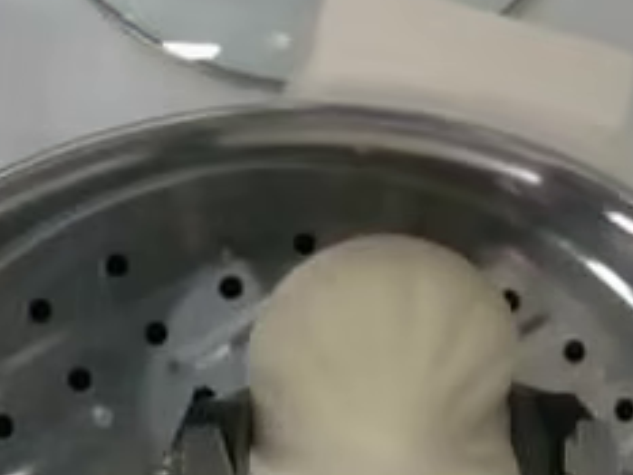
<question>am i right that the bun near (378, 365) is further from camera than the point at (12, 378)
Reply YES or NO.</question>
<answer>NO</answer>
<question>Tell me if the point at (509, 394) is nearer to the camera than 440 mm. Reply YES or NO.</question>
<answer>YES</answer>
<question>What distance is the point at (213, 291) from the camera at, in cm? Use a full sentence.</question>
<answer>The camera sees the point at (213, 291) at a depth of 25.8 cm.</answer>
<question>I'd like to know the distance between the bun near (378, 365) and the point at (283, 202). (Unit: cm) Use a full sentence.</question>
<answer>The point at (283, 202) lies at a distance from the bun near (378, 365) of about 5.4 cm.</answer>
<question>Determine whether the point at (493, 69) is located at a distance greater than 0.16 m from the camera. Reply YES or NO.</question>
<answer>YES</answer>
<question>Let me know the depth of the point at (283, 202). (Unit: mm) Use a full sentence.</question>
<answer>The z-distance from the camera to the point at (283, 202) is 244 mm.</answer>
